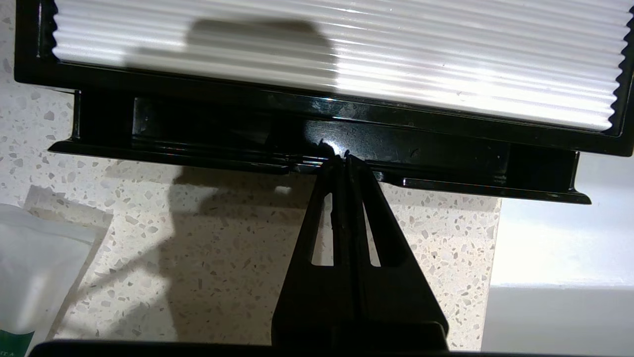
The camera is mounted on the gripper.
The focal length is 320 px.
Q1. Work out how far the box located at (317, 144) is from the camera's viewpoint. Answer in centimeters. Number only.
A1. 16.3

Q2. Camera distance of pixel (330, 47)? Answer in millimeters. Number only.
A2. 112

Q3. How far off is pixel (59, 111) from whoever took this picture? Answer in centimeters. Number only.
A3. 16.7

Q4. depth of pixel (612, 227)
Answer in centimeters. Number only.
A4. 35.6

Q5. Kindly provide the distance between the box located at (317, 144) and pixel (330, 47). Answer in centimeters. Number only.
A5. 5.8

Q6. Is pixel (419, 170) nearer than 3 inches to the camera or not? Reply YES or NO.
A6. NO

